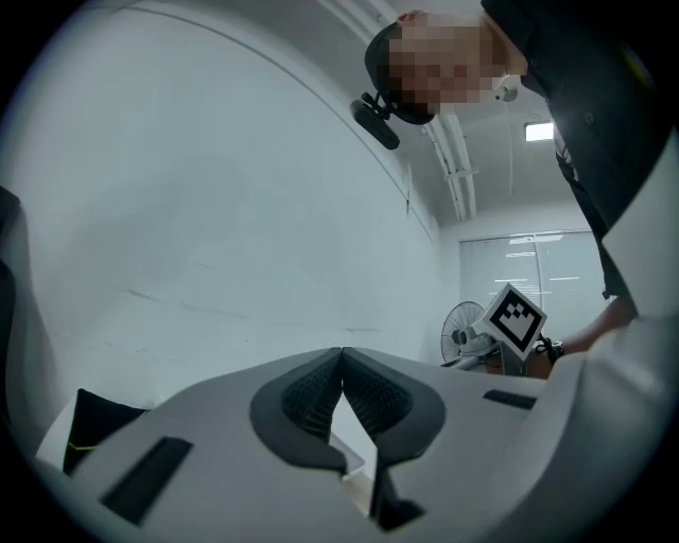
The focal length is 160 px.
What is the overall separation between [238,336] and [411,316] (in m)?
1.268

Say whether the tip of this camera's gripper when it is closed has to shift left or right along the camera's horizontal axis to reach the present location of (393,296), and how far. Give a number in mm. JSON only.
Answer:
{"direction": "right", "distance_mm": 339}

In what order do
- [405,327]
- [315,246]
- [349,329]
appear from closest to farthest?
[315,246] < [349,329] < [405,327]

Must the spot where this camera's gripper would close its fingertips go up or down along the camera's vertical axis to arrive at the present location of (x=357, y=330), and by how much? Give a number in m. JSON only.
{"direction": "down", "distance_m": 0.237}

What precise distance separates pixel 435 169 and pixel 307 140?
7.027 ft

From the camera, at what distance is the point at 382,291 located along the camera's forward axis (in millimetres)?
912

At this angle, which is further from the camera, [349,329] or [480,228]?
[480,228]

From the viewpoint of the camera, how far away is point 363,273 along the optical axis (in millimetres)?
779

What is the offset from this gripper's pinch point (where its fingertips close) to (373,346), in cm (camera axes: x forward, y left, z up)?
(73.6, -18.5, -37.7)

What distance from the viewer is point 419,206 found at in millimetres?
1474

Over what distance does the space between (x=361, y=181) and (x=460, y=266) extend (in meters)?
2.285

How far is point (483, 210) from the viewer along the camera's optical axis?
2034 mm

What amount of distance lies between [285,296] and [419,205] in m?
1.585

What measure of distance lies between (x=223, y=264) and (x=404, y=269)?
1118 mm

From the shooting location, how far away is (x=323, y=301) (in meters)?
0.592

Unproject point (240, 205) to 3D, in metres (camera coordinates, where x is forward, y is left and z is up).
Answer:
(0.380, 0.272, 0.179)

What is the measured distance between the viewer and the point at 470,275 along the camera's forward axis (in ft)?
6.747

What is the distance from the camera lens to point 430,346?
1.859 metres

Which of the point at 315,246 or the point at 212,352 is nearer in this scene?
the point at 212,352

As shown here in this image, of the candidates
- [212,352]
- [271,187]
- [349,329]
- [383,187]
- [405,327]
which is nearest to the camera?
[212,352]

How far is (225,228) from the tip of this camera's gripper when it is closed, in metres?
0.422

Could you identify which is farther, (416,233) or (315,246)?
(416,233)

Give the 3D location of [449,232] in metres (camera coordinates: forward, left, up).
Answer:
(2.277, -1.779, 0.613)

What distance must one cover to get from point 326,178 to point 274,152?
231 mm

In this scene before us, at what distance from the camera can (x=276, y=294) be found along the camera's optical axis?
46.1 centimetres

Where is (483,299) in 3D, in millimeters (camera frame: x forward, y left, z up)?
(1928, -2168, -444)

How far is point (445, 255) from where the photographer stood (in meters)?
2.259
